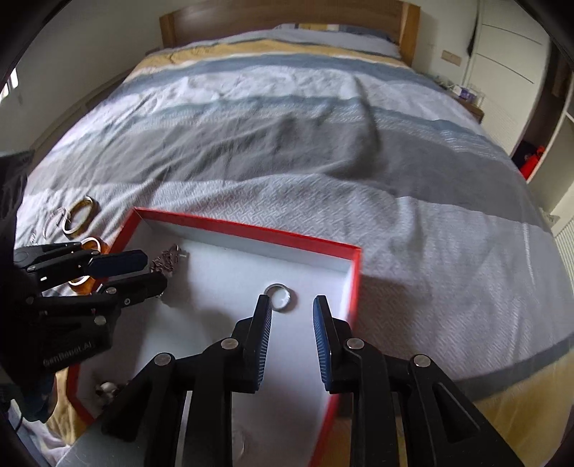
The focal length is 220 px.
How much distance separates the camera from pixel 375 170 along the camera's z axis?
0.760ft

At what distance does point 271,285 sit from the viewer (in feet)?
0.548

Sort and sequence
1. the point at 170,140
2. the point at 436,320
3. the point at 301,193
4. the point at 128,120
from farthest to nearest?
the point at 128,120 > the point at 170,140 > the point at 301,193 > the point at 436,320

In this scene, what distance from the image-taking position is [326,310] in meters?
0.105

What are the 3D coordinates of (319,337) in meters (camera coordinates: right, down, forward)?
(0.012, 0.040, 0.089)

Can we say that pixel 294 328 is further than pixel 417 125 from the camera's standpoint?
No

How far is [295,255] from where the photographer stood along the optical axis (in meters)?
0.166

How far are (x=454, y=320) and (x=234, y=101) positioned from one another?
488 mm

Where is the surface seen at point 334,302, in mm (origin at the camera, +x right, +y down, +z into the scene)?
(31, 42, 159)

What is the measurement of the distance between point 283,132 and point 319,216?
15.4cm

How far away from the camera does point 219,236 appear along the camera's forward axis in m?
0.172

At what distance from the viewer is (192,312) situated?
0.521 feet

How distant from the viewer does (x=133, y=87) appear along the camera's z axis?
0.697 metres

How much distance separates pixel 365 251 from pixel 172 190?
0.722 ft

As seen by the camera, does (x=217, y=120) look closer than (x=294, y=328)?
No

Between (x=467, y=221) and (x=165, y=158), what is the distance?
0.402 metres

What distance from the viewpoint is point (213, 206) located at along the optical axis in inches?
8.02

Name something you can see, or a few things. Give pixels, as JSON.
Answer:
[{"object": "ring", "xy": [281, 297]}]
